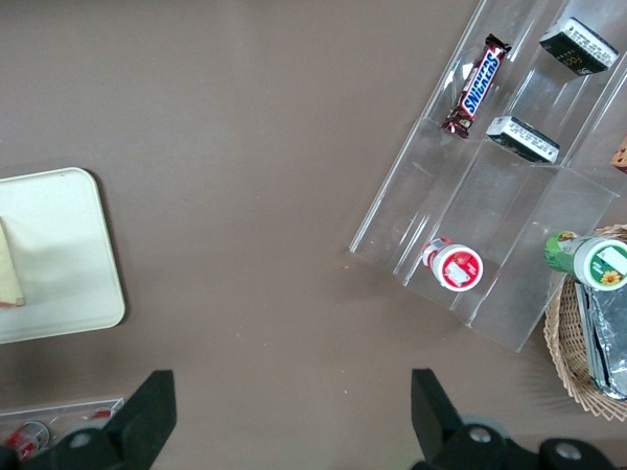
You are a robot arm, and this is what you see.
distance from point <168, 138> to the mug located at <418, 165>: mug not visible
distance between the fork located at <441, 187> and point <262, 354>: can't see any fork
